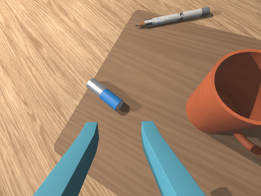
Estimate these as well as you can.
**Question:** What's the offset between my fingertips and the marker, per axis of my own frame?
a: 10.4 cm left, 9.3 cm down, 21.3 cm forward b: 10.4 cm right, 9.3 cm up, 21.3 cm forward c: 10.4 cm left, 9.3 cm up, 21.3 cm forward d: 10.4 cm right, 9.3 cm down, 21.3 cm forward
**Answer:** b

**Question:** Going 4.3 cm along the direction the fingers point: short of the mug still?
a: Yes b: No
**Answer:** a

**Question:** what sideways move puts the gripper in line with the battery?
a: 2.6 cm left b: 2.6 cm right
**Answer:** a

